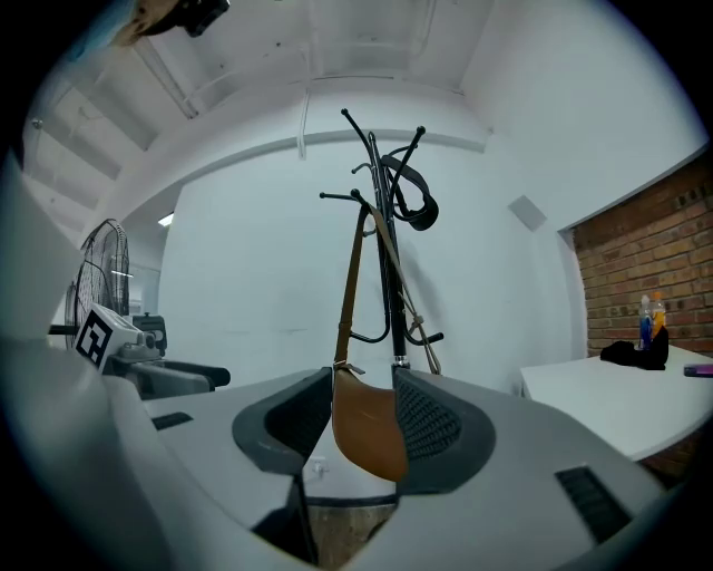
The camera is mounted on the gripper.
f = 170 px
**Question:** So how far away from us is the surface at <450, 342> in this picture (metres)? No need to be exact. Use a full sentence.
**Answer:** Seen from the camera, the surface at <450, 342> lies at a depth of 0.67m.

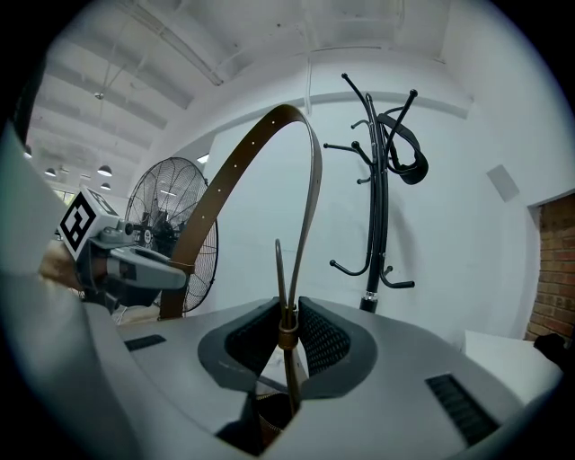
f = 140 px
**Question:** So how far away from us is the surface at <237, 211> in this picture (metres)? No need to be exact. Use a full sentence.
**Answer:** Seen from the camera, the surface at <237, 211> lies at a depth of 0.91m.

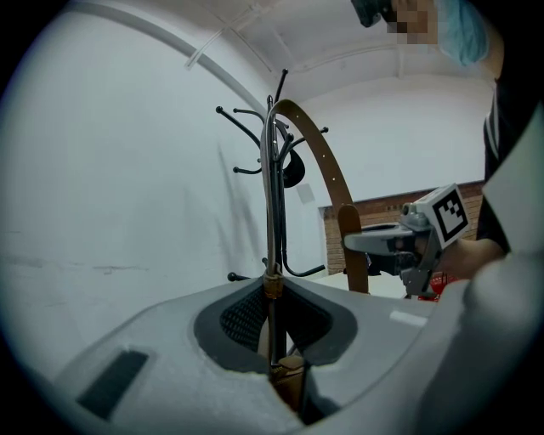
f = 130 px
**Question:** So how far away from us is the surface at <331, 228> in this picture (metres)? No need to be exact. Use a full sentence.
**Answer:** Seen from the camera, the surface at <331, 228> lies at a depth of 1.42m.

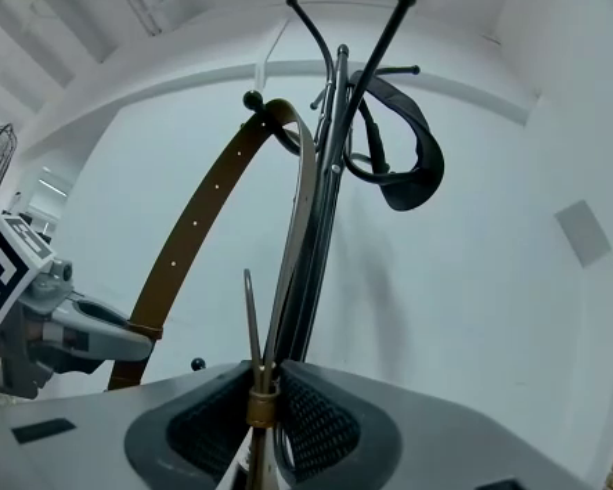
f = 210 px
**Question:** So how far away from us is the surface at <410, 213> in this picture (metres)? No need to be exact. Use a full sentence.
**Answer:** Seen from the camera, the surface at <410, 213> lies at a depth of 0.57m.

